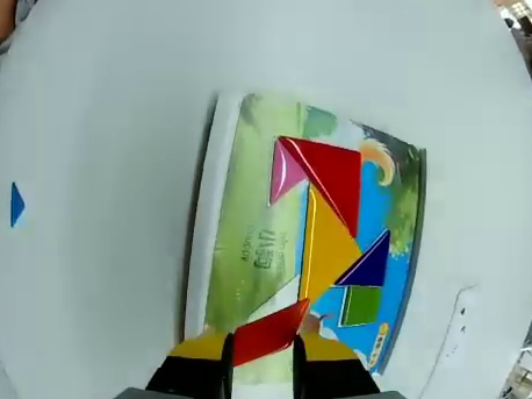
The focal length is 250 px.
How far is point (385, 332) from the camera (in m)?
0.169
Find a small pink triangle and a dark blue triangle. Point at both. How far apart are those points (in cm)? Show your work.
Small pink triangle: pixel (288, 175), depth ≈ 15.1 cm
Dark blue triangle: pixel (366, 271), depth ≈ 16.3 cm
Offset across the image ≈ 8.8 cm
Depth offset = 16.3 − 15.1 = 1.2 cm
Total distance = √(offset across the image² + depth offset²) = √(8.8² + 1.2²) = 8.9 cm
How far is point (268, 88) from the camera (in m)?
0.168
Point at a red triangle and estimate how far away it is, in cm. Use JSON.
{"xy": [332, 166], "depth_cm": 15.7}
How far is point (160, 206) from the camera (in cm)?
15.9
